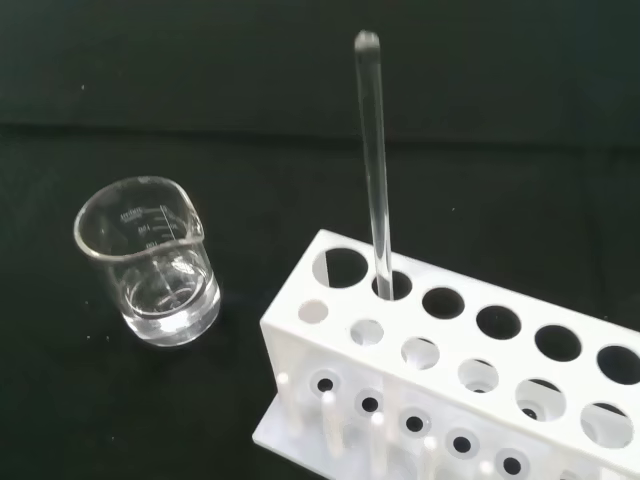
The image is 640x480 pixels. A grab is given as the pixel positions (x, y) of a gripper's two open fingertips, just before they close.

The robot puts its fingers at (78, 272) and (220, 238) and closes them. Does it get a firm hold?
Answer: Yes

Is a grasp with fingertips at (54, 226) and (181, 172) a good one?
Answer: No

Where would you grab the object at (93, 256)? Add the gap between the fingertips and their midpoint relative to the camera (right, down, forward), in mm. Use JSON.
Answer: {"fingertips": [[74, 277], [214, 219]], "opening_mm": 90, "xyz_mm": [-109, 4, 379]}

